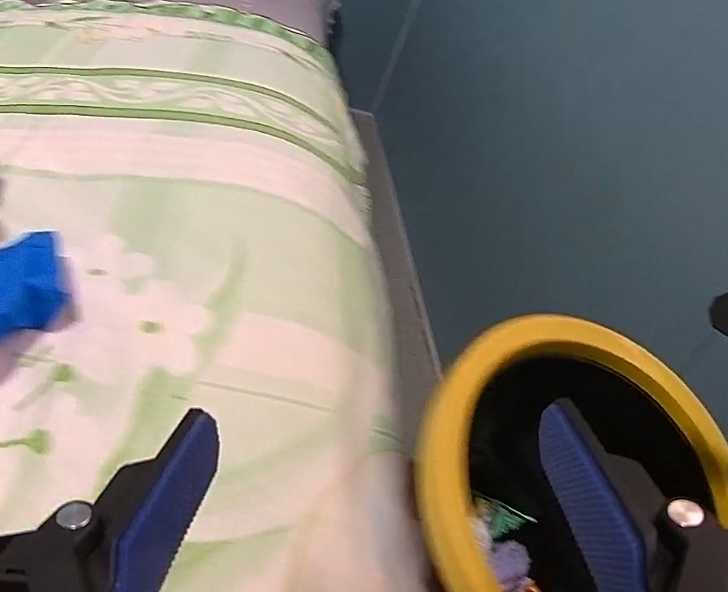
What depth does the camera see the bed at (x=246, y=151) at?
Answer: About 40.8 centimetres
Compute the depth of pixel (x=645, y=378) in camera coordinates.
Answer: About 35.1 centimetres
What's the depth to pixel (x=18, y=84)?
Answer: About 41.7 centimetres
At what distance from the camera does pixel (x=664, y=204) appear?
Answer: About 49.8 centimetres
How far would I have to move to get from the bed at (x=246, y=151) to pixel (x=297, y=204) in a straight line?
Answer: About 7.5 centimetres
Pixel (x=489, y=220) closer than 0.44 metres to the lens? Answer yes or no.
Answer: No
